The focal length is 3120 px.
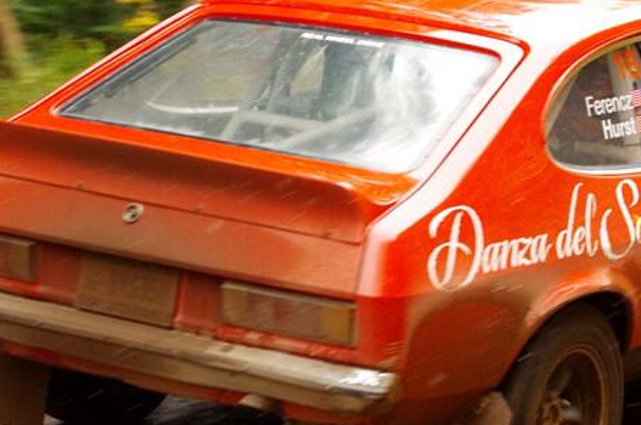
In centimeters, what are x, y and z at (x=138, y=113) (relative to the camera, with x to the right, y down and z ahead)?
(-58, -32, 995)

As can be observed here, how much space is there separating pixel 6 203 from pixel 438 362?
1575mm

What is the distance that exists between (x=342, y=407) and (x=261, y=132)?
1668 millimetres

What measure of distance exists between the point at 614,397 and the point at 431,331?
1808mm

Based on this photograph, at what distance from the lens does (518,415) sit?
29.1ft

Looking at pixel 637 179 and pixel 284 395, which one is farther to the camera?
pixel 637 179

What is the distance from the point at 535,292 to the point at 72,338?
131 centimetres

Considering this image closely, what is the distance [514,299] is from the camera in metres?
8.64

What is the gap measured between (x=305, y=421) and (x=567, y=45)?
187cm

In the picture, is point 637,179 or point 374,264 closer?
point 374,264

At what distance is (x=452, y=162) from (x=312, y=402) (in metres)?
0.91

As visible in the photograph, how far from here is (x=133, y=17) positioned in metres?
22.1

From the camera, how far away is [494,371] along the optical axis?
865cm

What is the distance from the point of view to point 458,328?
831 cm

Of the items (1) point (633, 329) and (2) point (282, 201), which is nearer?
(2) point (282, 201)

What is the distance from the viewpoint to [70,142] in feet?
29.2

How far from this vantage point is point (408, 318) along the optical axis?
7.98 m

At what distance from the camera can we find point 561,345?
9147 millimetres

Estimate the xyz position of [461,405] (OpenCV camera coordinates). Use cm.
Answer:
(39, 53, 856)

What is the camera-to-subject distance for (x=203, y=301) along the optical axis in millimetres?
8403

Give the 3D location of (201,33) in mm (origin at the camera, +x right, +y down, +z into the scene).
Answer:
(-404, -606, 10554)
